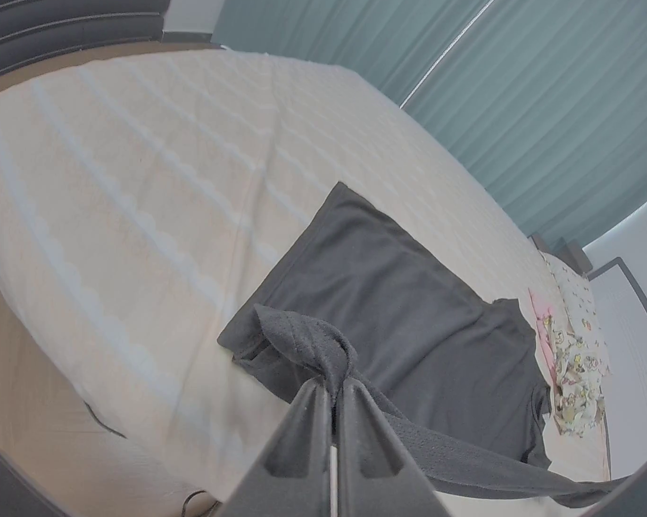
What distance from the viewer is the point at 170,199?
21.1cm

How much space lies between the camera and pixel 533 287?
71.2 centimetres

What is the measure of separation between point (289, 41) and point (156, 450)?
6.876ft

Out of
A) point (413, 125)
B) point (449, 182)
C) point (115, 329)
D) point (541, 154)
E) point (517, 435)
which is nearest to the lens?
point (115, 329)

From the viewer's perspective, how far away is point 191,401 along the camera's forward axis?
14.3cm

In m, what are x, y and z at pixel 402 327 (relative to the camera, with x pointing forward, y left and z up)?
(0.270, -0.092, -0.080)

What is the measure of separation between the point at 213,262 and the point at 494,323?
1.483 ft

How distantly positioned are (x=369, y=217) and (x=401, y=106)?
4.682 ft

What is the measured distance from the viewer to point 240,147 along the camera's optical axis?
30.4 cm

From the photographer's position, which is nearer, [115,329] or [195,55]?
[115,329]

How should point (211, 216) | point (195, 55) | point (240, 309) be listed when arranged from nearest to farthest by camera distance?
1. point (240, 309)
2. point (211, 216)
3. point (195, 55)

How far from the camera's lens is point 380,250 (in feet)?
1.071

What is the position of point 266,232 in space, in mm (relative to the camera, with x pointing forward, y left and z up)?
(253, 60, 27)

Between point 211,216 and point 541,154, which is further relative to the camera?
point 541,154

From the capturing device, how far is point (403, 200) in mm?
462

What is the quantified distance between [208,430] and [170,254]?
0.455 feet

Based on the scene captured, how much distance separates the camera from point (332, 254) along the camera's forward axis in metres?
0.277

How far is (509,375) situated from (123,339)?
1.732 ft

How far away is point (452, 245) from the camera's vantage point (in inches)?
18.80

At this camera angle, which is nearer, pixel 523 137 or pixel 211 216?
pixel 211 216

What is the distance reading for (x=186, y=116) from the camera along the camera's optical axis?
0.931 feet

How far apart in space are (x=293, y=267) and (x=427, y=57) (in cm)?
162.5

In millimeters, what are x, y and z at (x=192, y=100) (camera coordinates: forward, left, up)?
(310, 202, 241)
